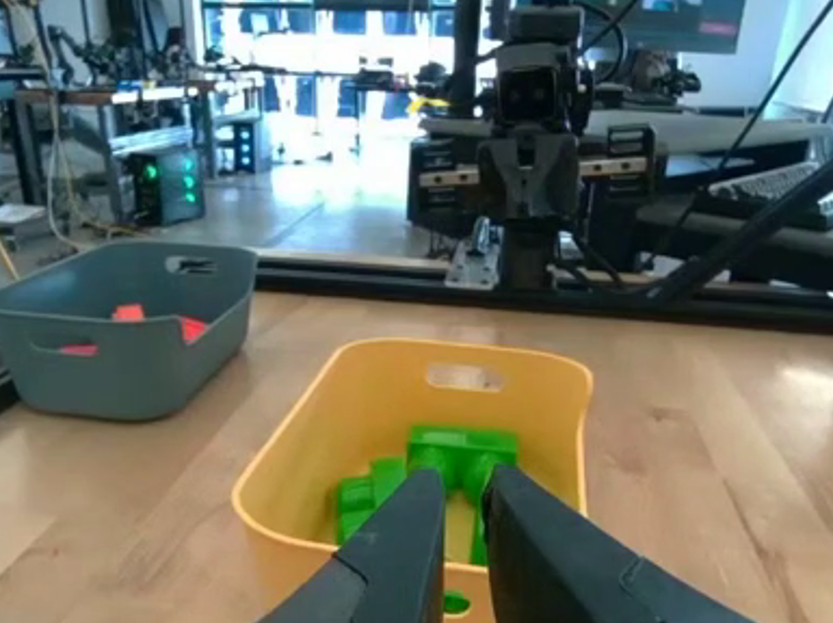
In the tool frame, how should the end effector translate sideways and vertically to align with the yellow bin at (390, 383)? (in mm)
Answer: left: 17 millimeters and down: 86 millimeters
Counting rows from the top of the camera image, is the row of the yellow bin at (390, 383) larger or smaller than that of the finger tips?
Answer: smaller
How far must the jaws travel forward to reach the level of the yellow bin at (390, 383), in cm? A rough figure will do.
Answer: 30 centimeters
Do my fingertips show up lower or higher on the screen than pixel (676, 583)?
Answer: higher
